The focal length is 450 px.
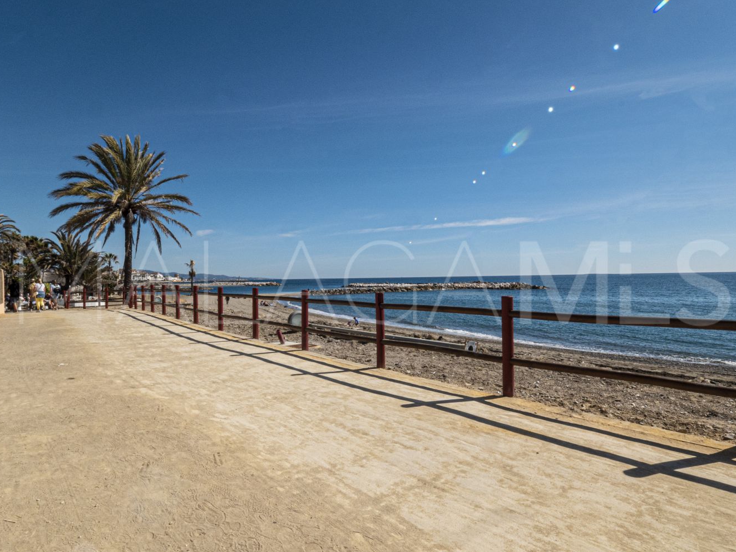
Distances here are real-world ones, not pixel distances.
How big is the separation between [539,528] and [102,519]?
2302 millimetres

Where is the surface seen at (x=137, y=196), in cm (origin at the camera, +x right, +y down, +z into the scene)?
(-1144, -392, 2260)

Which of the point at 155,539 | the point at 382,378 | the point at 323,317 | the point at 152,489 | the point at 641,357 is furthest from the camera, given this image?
the point at 323,317

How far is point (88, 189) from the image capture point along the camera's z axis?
21354 millimetres

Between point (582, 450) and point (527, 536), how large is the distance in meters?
1.36

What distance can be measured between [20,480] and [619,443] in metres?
4.20

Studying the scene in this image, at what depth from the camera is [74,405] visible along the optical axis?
4646 millimetres

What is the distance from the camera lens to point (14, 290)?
27.3m

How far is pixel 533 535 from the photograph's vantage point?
7.33 feet

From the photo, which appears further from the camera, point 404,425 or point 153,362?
point 153,362

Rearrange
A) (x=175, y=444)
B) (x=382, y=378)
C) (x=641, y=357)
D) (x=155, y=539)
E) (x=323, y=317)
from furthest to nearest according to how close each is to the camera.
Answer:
(x=323, y=317), (x=641, y=357), (x=382, y=378), (x=175, y=444), (x=155, y=539)

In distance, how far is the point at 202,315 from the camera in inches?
979

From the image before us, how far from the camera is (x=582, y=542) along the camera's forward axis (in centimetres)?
218

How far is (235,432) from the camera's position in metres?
3.78

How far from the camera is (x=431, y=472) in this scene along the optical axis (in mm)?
2979

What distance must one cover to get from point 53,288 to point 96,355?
36.9 m

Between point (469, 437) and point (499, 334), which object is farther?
point (499, 334)

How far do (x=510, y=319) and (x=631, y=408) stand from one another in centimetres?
436

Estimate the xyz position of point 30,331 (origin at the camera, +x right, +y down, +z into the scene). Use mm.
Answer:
(-8793, 1467, 11809)

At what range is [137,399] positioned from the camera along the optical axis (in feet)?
16.0

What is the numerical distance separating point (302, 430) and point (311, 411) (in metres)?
0.55

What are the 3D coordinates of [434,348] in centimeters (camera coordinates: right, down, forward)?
(82, 90, 564)

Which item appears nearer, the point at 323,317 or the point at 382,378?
the point at 382,378
